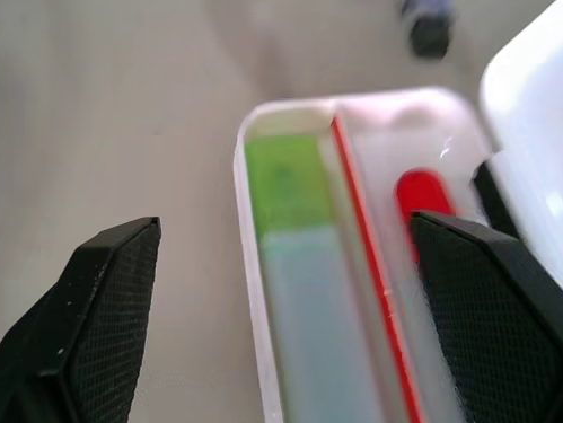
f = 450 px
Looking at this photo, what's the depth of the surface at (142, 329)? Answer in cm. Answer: 8.8
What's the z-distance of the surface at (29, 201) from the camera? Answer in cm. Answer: 16.1
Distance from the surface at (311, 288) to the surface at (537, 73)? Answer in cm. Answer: 10.1
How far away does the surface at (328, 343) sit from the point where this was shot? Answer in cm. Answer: 13.3
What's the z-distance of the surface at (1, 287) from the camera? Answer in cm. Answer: 14.8
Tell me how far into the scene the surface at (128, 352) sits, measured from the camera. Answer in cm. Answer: 7.7
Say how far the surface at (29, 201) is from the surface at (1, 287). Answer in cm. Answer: 3.3
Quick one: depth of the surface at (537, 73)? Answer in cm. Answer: 14.7
